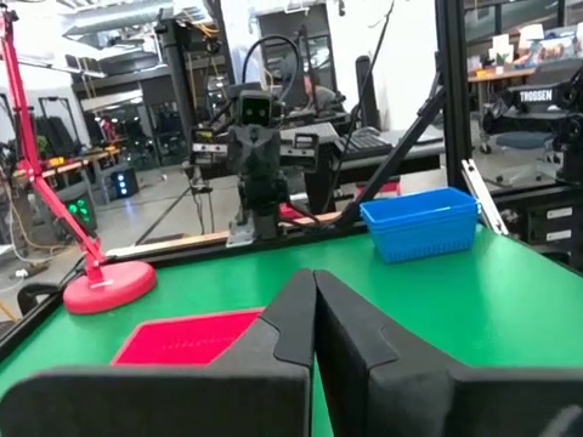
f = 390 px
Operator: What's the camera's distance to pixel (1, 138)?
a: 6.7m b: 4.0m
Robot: b
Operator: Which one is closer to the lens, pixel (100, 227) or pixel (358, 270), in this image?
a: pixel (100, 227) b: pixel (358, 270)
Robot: b
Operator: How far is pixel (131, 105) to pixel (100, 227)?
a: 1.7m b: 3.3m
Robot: a
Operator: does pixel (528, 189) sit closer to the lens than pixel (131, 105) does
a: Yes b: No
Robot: a
